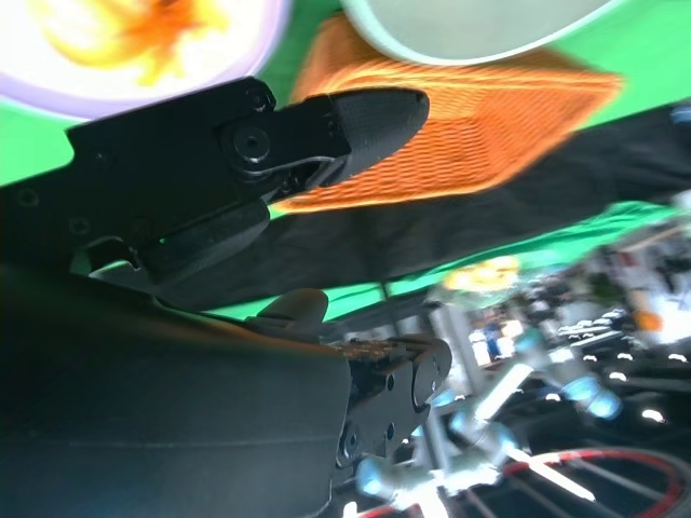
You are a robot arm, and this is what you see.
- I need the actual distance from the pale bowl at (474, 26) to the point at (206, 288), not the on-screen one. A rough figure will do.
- 743 mm or so.
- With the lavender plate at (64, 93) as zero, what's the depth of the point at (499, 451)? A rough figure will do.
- About 1234 mm.
